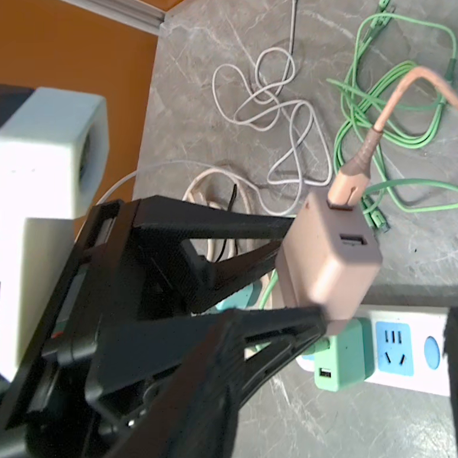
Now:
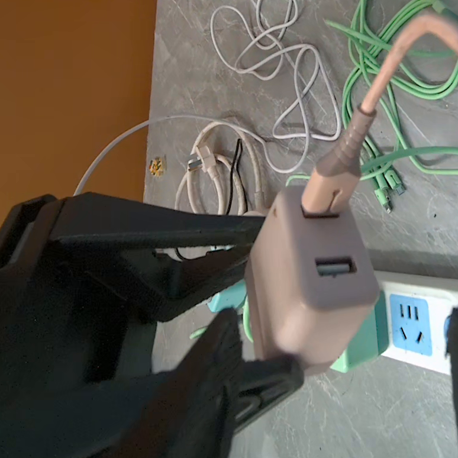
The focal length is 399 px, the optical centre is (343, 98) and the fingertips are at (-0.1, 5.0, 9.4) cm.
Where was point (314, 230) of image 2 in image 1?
[337, 217]
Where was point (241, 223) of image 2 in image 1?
[275, 221]
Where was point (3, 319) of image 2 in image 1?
[107, 279]
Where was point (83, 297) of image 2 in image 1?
[148, 280]
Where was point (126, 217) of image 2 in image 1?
[189, 213]
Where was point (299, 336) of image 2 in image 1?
[328, 287]
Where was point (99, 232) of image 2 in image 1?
[170, 222]
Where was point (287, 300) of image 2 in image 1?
[319, 262]
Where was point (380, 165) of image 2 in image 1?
[367, 205]
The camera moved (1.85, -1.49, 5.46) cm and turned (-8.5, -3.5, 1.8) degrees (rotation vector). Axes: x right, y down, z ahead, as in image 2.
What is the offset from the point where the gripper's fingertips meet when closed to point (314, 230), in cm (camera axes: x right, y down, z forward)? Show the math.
Same point in image 1: (337, 217)
Lens distortion: small
Corrected for the turn = (337, 217) rotated by (8.5, 3.5, -1.8) degrees = (364, 155)
Shift in y = 155 - 230 = -75 px
Pixels from centre = 155 - 98 = 57 px
Depth = (focal length * move down - pixels from centre * move ahead) / shift = (399 * (-1.49) - 57 * 5.46) / (-75) = (-594.51 - 311.22) / (-75) = -905.73 / (-75) = 12.1 cm
Right of the camera: about -0.9 cm
Down from the camera: about 3.7 cm
From the fingertips = (right, down, depth) - fingertips = (-0.9, 3.7, 12.1) - (-0.1, 5.0, 9.4) = (-0.8, -1.3, 2.7) cm
Would closing now pinch that exact spot? no
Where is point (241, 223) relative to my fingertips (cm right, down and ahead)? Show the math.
Same point in image 1: (275, 221)
Lens distortion: small
Corrected for the turn = (275, 221) rotated by (8.5, 3.5, -1.8) degrees = (305, 159)
Shift in x = 305 - 241 = 64 px
Pixels from centre = 305 - 343 = -38 px
Depth = (focal length * move right - pixels from centre * move ahead) / shift = (399 * 1.85 - (-38) * 5.46) / 64 = (738.15 - (-207.48)) / 64 = 945.63 / 64 = 14.8 cm
Right of the camera: about -3.8 cm
Down from the camera: about 4.3 cm
From the fingertips = (right, down, depth) - fingertips = (-3.8, 4.3, 14.8) - (-0.1, 5.0, 9.4) = (-3.7, -0.7, 5.4) cm
Would closing now pinch that exact spot? no
